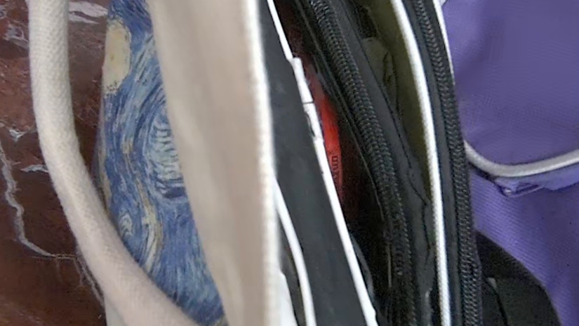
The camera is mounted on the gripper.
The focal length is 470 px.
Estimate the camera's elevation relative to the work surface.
About 24.2 cm
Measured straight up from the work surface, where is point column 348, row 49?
About 16.2 cm
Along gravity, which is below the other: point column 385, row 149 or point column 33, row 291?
Point column 33, row 291
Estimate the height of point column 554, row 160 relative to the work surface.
About 17.9 cm
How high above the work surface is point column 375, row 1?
About 16.8 cm
